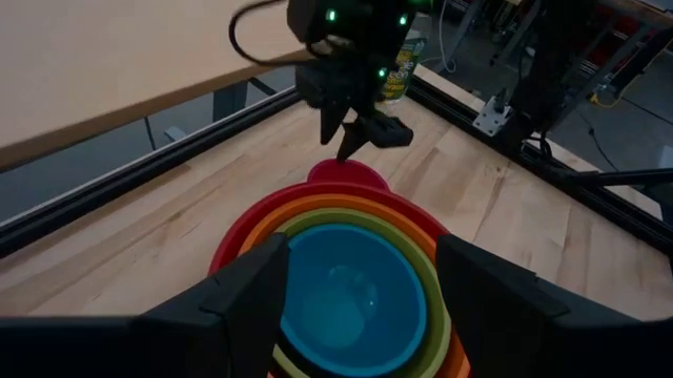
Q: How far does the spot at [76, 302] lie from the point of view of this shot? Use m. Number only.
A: 0.319
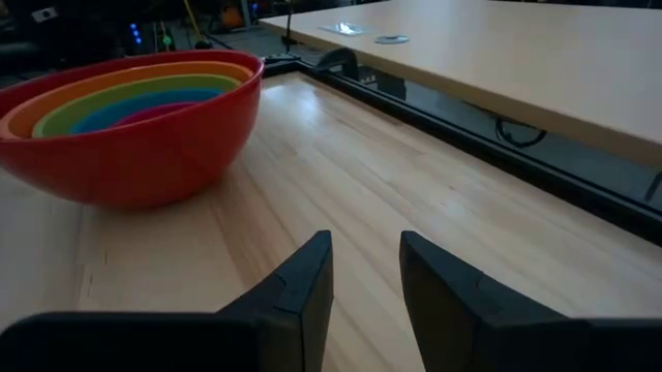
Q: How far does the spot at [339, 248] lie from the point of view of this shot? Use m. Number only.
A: 0.261
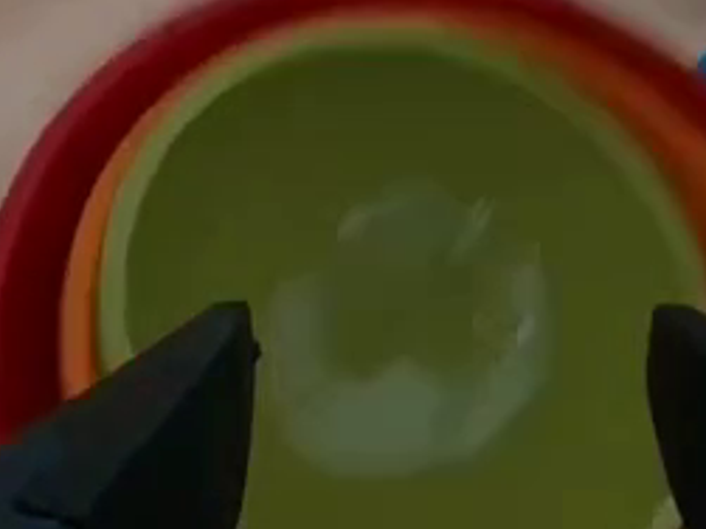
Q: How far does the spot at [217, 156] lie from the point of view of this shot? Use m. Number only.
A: 0.297
